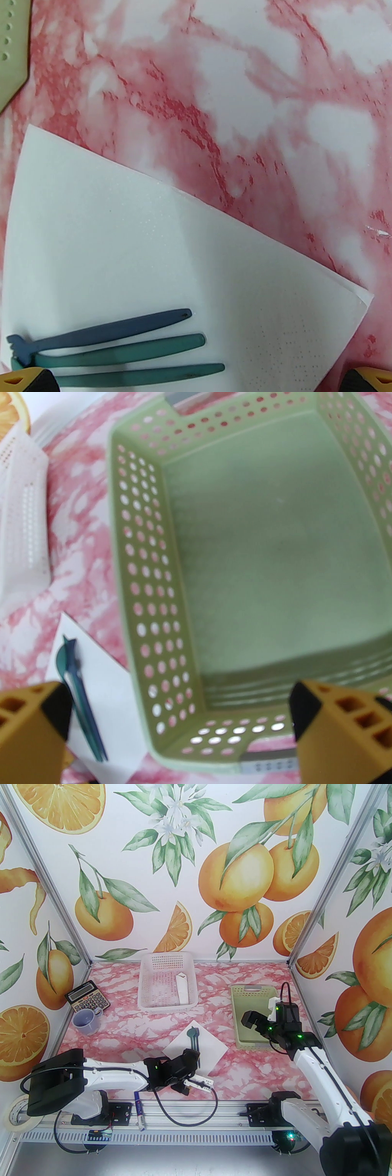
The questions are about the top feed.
How far does the TCP still need to travel forward to reach the level of the utensils at x=124, y=351? In cm, please. Use a full sentence.
The axial distance from the jaws to the utensils at x=124, y=351 is 3.8 cm.
Where do I need to move, side to side and up and down, to be pointing at the napkin at x=128, y=253? In cm, please. Use a full sentence.
Before approaching the napkin at x=128, y=253, the arm must first move 2.1 cm left and 1.3 cm up.
In which direction and by how much should the end effector translate sideways to align with the utensils at x=124, y=351? In cm, please. Use a full sentence.
The left/right gap between the gripper fingers and the utensils at x=124, y=351 measures 2.6 cm left.
The napkin at x=128, y=253 is how far from the camera? In cm, please. Use a full sentence.
Looking through the camera, the napkin at x=128, y=253 is about 13.5 cm away.
